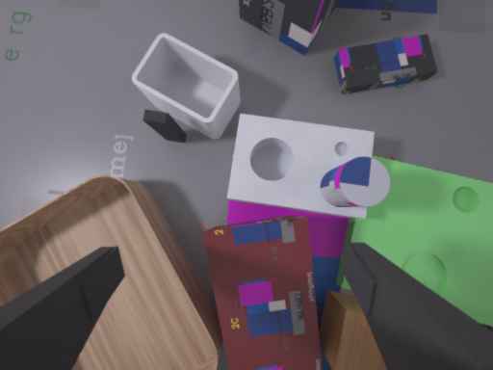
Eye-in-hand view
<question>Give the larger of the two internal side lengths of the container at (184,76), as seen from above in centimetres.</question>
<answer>6.2</answer>
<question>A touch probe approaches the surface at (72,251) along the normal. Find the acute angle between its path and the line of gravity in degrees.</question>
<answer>0</answer>
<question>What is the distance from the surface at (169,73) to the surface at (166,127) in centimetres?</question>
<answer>6.9</answer>
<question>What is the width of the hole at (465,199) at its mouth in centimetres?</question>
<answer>2.1</answer>
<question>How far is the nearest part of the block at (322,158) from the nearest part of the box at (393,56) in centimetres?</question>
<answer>4.2</answer>
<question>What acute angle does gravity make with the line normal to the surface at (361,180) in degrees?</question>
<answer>0</answer>
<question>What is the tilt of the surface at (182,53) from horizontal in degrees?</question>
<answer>90</answer>
